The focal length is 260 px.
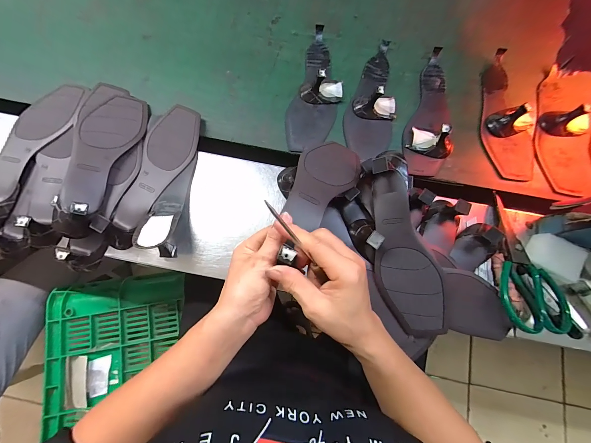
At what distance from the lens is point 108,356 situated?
1.879 feet

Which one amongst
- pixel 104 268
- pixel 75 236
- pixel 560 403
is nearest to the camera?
pixel 75 236

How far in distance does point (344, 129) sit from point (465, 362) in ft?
3.886

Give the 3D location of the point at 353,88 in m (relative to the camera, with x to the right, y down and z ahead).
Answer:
(0.110, -0.254, 0.499)

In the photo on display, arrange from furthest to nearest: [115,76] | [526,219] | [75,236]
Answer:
[115,76] > [526,219] > [75,236]

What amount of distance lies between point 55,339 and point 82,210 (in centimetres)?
42.4

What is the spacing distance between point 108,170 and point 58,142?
105 mm

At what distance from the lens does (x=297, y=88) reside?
0.497 meters

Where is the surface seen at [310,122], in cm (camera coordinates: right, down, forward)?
(2.7, -18.1, 47.8)

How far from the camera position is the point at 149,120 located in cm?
45.1

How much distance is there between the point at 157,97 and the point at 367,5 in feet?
1.553

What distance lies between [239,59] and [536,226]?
1.987 ft

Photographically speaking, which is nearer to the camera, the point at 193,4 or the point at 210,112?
the point at 210,112

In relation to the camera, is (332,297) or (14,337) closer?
(332,297)

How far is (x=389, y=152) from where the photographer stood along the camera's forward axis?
1.260ft

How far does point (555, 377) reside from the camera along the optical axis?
1.113 meters

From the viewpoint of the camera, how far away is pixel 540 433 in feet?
3.625

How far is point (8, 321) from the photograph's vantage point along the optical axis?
0.562m

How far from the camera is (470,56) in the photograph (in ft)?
1.737

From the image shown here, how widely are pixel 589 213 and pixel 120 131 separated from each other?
2.254ft

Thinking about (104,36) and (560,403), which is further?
(560,403)

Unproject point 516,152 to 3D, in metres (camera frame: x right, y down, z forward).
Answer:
(0.397, -0.123, 0.468)

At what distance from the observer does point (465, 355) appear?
111.7 centimetres
